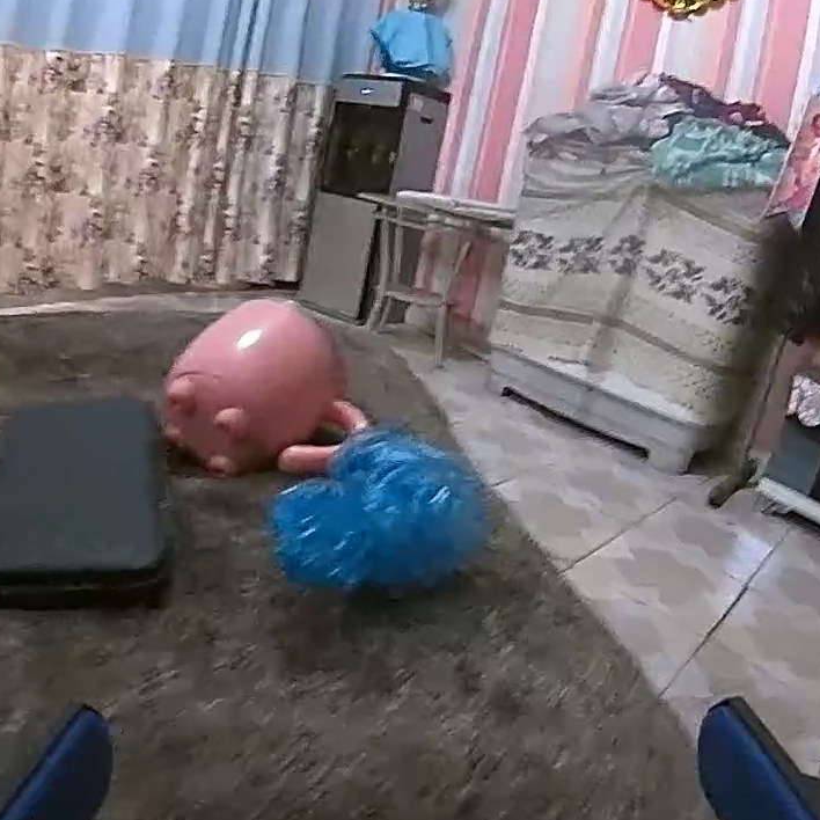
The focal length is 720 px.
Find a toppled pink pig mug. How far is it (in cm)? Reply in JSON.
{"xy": [260, 380], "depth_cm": 32.7}
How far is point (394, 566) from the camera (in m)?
0.248
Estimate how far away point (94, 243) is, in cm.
239.7
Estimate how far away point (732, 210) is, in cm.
163.1
